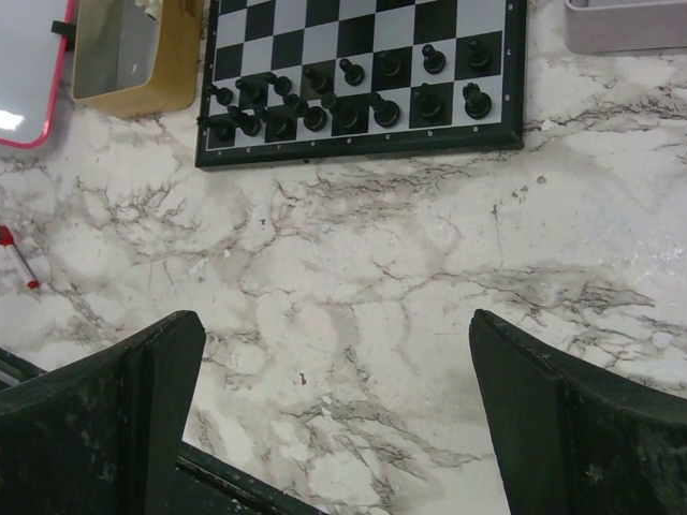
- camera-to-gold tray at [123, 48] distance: 50.8 cm
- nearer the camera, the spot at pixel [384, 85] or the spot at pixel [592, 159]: The spot at pixel [592, 159]
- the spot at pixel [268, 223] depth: 40.4 cm
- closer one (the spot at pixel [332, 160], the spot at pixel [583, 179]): The spot at pixel [583, 179]
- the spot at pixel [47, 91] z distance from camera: 52.2 cm
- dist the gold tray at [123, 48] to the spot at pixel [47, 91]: 10.2 cm
